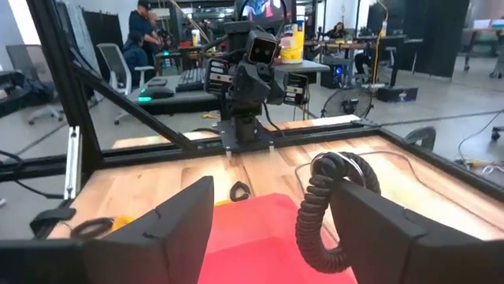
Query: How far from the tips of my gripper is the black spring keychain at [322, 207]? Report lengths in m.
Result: Roughly 0.021 meters.
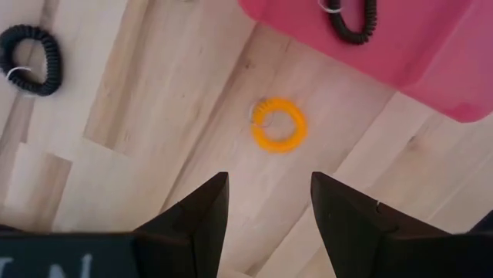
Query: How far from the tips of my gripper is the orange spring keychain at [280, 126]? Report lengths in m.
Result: Roughly 0.128 meters.
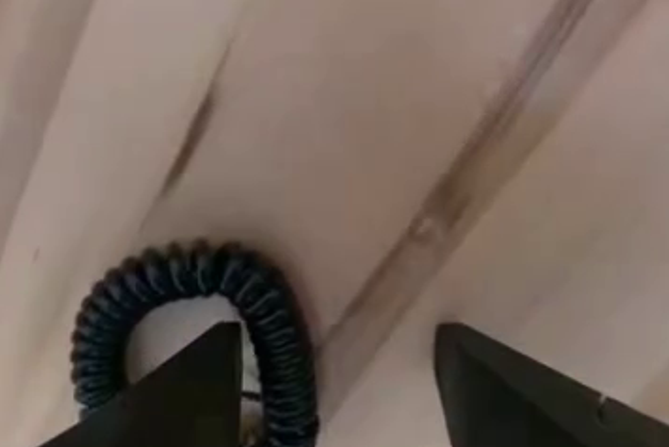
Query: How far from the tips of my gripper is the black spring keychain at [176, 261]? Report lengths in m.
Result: Roughly 0.034 meters.
